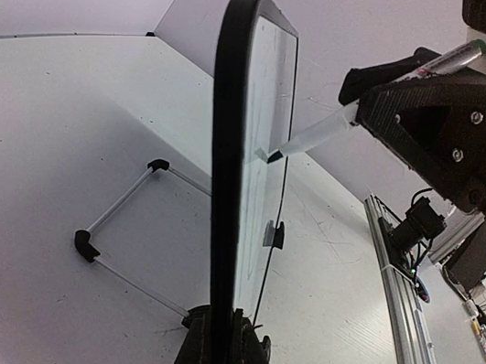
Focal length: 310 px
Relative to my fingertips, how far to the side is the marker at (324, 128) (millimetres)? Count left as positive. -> -41
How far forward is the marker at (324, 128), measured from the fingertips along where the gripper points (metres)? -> 0.056
